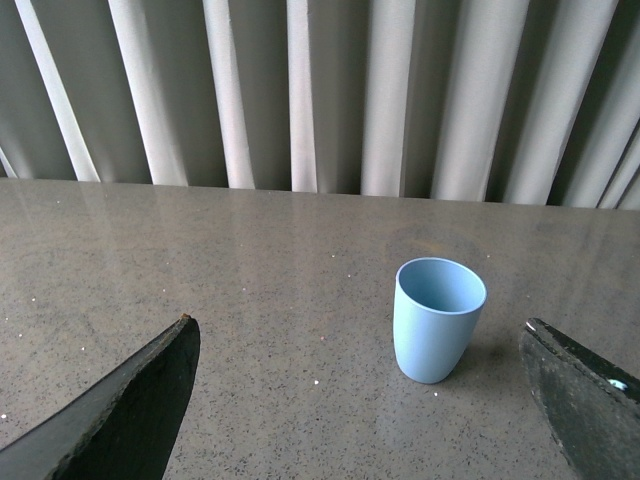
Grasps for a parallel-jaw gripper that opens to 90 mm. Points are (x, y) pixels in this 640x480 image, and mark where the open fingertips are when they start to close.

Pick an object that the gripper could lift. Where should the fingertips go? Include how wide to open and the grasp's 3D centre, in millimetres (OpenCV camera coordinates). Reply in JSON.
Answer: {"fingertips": [[387, 297], [486, 321]], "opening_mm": 90, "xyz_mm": [106, 58, 364]}

